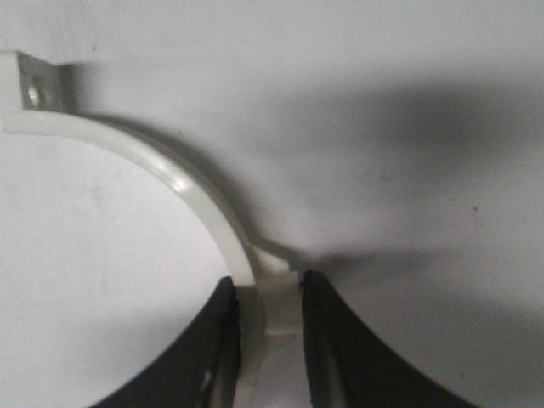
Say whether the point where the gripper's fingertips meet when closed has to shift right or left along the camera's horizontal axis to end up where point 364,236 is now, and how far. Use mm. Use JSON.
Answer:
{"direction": "right", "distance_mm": 28}

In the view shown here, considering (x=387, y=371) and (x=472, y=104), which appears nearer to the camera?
(x=387, y=371)

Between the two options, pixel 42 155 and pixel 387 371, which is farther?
pixel 42 155

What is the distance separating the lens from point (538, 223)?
0.14 m

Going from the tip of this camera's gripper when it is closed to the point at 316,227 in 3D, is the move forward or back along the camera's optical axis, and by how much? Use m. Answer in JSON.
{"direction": "forward", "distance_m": 0.019}

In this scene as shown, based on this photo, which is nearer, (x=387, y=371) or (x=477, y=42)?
(x=387, y=371)

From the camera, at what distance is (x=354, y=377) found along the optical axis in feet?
0.22

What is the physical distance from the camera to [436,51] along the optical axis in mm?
131

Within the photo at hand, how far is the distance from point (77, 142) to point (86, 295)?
0.05 meters

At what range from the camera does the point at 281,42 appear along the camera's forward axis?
13.0 centimetres

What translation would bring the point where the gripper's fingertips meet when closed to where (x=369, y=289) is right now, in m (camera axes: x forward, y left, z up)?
(0.021, -0.030, 0.001)

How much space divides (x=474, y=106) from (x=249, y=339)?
9.8 centimetres

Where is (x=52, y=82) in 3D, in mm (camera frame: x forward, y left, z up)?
(124, 64, 33)

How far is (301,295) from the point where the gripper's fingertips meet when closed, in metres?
0.008

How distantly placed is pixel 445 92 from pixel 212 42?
0.244ft

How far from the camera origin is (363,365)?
0.233 feet

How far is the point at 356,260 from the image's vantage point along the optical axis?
13.7 cm

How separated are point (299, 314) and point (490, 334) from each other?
0.07 metres

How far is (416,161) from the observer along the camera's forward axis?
0.439ft

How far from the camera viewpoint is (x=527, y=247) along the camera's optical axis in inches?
5.37

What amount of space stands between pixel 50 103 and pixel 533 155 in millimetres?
147

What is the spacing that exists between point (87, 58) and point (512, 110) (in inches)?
5.24

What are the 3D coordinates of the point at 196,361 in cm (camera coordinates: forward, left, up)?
(7.4, 1.3, -2.9)

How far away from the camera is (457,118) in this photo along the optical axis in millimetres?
133

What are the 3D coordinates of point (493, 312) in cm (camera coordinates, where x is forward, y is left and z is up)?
(13.9, -7.4, -3.9)
